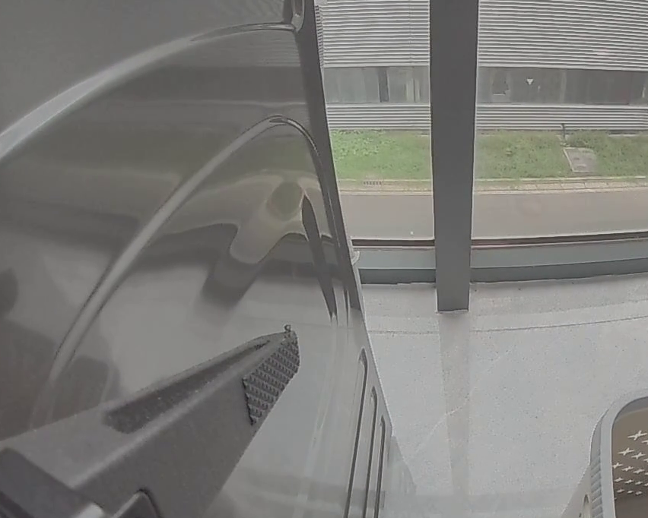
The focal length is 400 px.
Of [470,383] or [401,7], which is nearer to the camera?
[401,7]

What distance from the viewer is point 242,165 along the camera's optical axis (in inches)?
7.64

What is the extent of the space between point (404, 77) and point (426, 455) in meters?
0.63

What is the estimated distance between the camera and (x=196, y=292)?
0.17m

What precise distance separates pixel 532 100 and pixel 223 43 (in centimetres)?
64.7

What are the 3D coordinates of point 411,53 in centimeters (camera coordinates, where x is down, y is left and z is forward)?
(-33.9, -13.0, 59.1)

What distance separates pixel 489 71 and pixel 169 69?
0.63 m

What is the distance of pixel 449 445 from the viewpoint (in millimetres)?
614

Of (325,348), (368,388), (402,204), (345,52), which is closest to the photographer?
(325,348)

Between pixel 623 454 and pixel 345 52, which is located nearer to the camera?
pixel 623 454

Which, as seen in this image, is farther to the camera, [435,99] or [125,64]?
[435,99]

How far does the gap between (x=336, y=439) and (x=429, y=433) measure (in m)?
0.35

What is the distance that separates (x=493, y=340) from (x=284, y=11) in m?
0.70

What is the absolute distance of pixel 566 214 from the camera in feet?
2.50

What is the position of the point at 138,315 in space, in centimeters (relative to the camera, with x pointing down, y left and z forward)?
(2.1, 6.2, 13.9)

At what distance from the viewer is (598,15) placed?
0.47m

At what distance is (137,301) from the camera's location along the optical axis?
0.451 feet

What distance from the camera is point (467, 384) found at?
68.2cm

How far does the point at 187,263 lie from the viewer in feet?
0.54

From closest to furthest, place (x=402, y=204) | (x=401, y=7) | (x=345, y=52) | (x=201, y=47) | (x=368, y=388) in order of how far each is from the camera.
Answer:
1. (x=201, y=47)
2. (x=368, y=388)
3. (x=401, y=7)
4. (x=345, y=52)
5. (x=402, y=204)

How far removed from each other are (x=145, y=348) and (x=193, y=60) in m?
0.10

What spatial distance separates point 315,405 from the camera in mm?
303

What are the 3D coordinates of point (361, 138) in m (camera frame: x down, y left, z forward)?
(-0.227, -0.065, 0.743)
